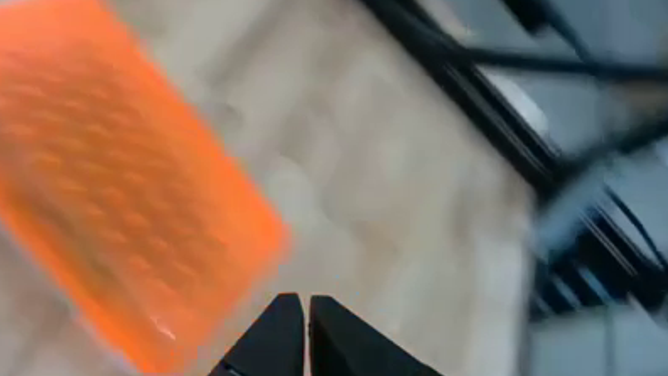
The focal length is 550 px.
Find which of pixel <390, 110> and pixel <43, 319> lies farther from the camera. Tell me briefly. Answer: Pixel <390, 110>.
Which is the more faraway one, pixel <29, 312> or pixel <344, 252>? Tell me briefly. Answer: Farther: pixel <344, 252>
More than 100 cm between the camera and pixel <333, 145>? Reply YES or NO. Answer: NO
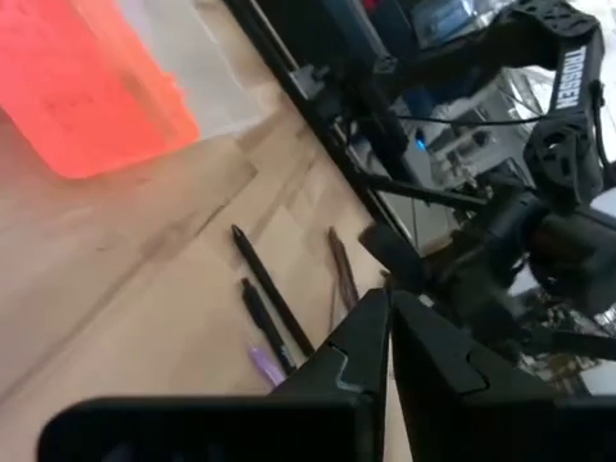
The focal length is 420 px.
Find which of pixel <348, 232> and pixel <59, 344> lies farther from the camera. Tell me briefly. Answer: Pixel <348, 232>.
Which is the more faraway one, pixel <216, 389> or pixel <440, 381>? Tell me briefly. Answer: Farther: pixel <216, 389>
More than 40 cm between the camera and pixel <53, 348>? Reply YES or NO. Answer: NO
